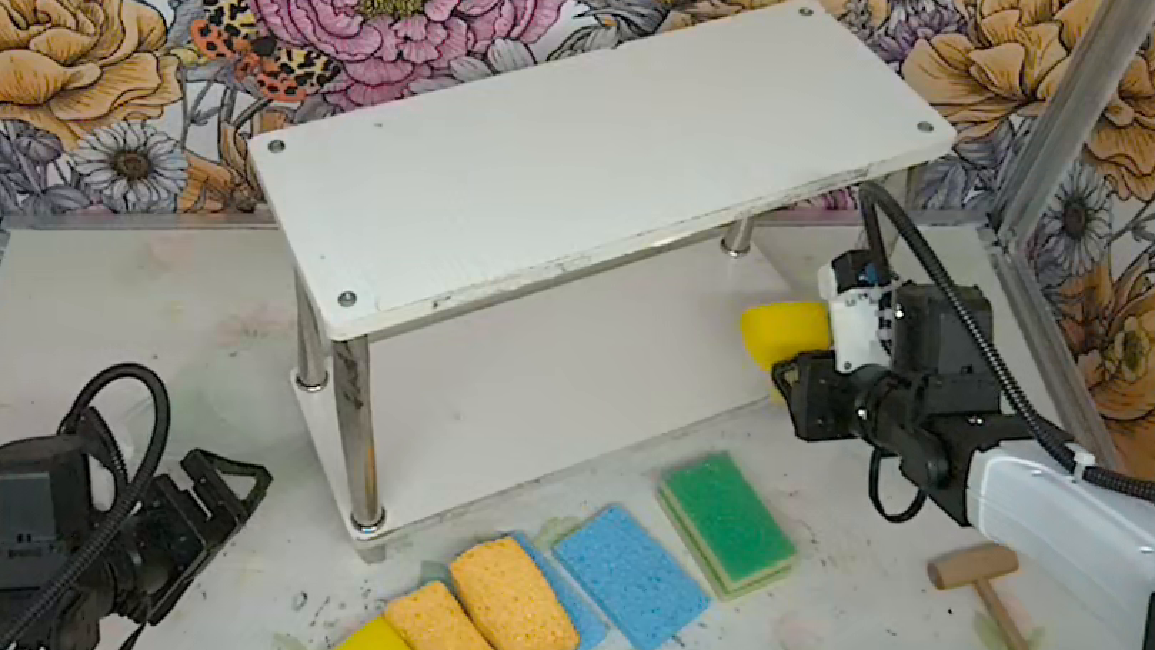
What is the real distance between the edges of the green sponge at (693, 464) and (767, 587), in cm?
12.4
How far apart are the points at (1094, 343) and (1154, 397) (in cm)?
10.9
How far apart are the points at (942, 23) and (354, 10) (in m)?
0.595
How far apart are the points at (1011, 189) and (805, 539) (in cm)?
54.1
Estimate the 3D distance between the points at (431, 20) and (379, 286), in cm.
47.2
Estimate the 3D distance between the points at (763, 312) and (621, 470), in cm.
19.8
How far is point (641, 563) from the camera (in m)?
0.951
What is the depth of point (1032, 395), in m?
1.108
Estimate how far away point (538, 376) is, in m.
1.084
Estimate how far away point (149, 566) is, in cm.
73.8
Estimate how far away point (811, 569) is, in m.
0.964
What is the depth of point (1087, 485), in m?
0.594
